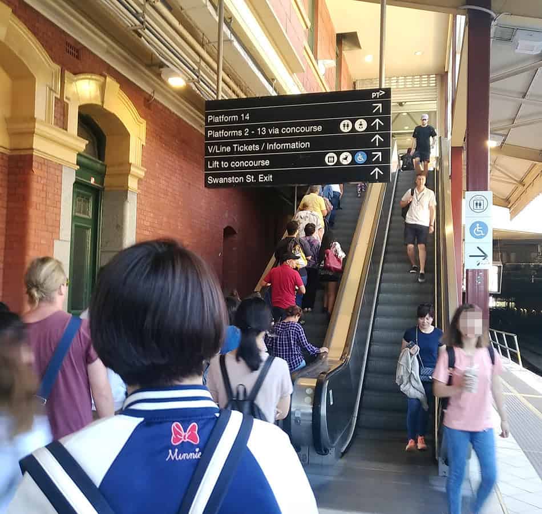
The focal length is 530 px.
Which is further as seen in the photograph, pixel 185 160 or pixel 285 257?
pixel 185 160

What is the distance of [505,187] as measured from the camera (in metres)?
18.6

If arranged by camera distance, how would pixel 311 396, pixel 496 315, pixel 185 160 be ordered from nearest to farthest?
pixel 311 396
pixel 185 160
pixel 496 315

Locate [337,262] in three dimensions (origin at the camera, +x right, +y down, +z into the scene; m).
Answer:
(1.01, 0.09, 7.98)

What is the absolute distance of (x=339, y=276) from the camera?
8.04 metres

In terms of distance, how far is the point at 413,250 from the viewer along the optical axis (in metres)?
8.52

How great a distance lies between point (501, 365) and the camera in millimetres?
3369

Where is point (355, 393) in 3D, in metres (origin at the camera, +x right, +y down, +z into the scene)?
(1.01, 1.62, 6.28)

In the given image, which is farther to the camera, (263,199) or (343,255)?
(263,199)

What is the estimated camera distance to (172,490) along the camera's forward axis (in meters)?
0.78

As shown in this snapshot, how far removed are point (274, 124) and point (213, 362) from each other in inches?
131

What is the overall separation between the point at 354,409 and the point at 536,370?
13723mm

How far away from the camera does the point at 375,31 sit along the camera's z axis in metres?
17.1

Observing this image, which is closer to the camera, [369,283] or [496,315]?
[369,283]

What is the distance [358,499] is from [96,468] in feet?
12.4

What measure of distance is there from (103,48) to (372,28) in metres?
12.8

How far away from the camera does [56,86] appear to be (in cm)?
569

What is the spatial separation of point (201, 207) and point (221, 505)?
879 centimetres

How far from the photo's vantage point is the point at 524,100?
10.0 metres

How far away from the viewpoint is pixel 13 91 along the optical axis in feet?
17.8

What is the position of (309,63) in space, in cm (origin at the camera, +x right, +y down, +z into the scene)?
(100, -502, 1371)

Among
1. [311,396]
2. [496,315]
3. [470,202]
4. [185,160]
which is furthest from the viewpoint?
[496,315]

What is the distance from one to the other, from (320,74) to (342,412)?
38.4 feet
